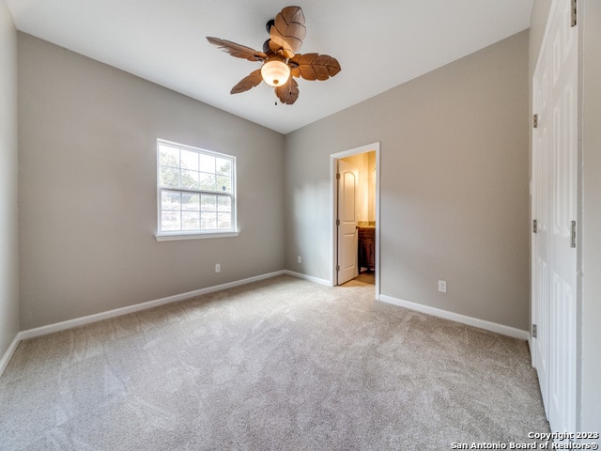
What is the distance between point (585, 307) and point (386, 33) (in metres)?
2.29

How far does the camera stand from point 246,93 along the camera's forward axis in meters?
2.87

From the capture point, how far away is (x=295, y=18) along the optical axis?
149 centimetres

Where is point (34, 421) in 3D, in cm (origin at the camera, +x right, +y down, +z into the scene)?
(-142, 104, 119)

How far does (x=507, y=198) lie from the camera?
2014mm

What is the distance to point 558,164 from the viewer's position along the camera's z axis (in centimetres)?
102

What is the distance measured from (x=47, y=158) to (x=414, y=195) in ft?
12.3

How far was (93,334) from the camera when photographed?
2.07m

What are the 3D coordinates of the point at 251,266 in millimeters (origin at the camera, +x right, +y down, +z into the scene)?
(-836, 692, 3768)

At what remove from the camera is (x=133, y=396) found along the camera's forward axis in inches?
53.8

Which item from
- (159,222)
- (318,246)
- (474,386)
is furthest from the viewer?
(318,246)

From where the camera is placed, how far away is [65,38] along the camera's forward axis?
205cm

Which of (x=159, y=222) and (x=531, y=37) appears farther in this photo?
(x=159, y=222)

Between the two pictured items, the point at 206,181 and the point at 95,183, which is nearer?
the point at 95,183

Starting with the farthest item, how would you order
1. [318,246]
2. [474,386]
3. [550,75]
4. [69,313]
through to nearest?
[318,246] → [69,313] → [474,386] → [550,75]

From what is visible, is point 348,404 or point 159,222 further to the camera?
point 159,222

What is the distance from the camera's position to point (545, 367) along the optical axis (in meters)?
1.24

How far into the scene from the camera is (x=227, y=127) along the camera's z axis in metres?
3.41

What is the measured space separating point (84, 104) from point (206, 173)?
53.4 inches

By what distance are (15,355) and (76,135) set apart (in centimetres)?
197

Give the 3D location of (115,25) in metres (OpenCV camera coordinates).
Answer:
(-1.57, -1.70, 1.89)

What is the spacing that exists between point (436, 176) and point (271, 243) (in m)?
2.74

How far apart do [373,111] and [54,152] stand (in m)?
3.49
